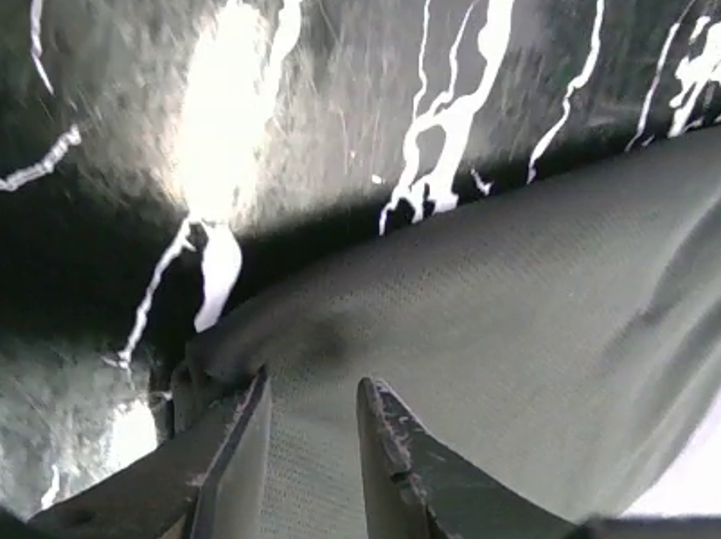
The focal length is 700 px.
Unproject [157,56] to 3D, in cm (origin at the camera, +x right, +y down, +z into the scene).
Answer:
(-3.0, -3.2, 10.4)

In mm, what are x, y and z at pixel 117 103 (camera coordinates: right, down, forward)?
(-36, -25, 104)

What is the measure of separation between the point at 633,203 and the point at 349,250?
102mm

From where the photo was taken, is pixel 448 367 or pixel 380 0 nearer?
pixel 380 0

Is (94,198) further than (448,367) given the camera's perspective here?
No

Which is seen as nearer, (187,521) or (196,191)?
(187,521)

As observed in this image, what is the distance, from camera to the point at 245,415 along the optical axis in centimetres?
11.6

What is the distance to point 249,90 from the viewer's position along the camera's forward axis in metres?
0.118

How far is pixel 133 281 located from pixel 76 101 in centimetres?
3.5

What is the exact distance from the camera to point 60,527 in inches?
2.64

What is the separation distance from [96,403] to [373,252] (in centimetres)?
6.6

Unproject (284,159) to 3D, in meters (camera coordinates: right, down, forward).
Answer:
(-0.014, -0.020, 0.130)

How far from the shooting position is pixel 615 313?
0.245m

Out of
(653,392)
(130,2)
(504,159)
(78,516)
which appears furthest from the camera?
(653,392)

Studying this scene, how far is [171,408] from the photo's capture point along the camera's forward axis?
0.144 metres

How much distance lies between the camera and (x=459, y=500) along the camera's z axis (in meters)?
0.082

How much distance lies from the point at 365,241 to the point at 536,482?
0.172 meters

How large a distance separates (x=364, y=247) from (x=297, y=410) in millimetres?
44

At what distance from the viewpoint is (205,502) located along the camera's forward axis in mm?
80

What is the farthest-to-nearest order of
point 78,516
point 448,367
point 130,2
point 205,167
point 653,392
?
point 653,392 > point 448,367 > point 205,167 > point 130,2 > point 78,516

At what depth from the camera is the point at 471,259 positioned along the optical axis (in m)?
0.178

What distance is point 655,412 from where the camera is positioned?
0.332 m

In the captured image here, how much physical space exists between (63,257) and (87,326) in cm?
1.5
